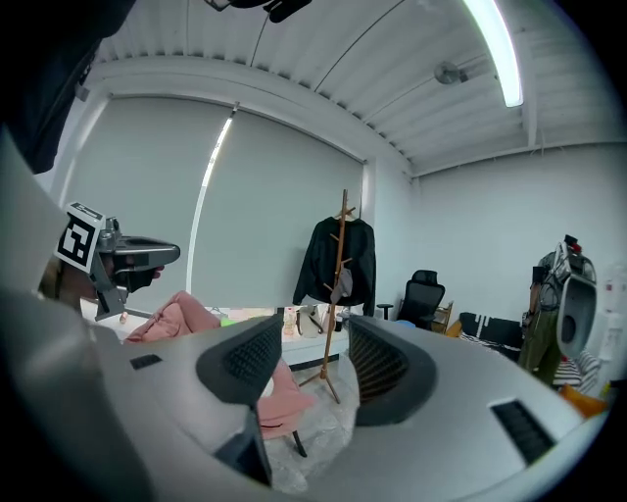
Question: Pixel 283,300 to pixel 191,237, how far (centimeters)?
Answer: roughly 109 cm

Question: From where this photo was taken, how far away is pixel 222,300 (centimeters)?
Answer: It's roughly 122 cm from the lens.

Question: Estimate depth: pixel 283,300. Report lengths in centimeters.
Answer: I'd estimate 151 cm.

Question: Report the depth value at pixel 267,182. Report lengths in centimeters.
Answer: Looks like 143 cm.

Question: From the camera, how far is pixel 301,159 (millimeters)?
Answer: Depth: 1608 mm.

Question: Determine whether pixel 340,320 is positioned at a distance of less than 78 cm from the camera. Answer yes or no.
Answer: No

